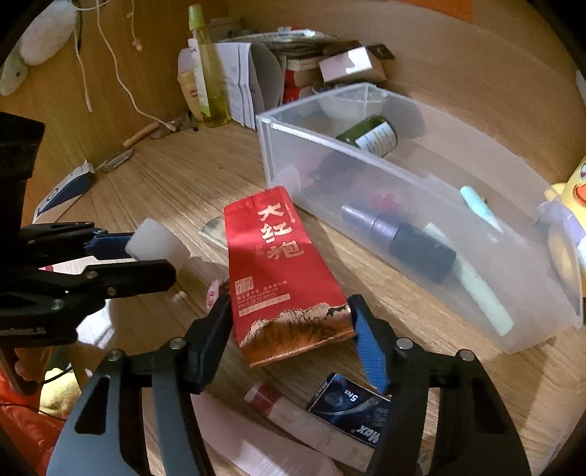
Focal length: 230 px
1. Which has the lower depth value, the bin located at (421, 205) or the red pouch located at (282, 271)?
bin
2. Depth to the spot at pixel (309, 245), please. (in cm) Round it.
13
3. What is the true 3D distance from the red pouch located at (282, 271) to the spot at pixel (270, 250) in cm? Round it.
2
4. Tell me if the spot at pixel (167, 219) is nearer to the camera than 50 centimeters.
yes
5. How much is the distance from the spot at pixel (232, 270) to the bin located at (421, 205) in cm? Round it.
11
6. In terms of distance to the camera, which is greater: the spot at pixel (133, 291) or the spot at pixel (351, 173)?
spot at pixel (351, 173)
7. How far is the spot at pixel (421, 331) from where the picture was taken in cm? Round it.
12
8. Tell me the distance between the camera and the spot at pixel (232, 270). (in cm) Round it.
13
